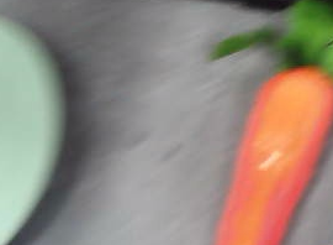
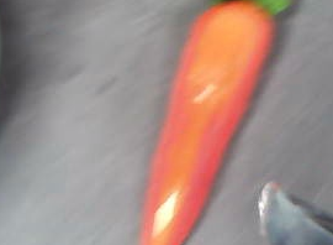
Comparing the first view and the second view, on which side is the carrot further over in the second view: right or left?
left
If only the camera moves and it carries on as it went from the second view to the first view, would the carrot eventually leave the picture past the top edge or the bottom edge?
the bottom edge
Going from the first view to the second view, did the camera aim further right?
yes
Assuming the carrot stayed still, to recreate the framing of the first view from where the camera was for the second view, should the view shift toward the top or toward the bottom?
toward the top
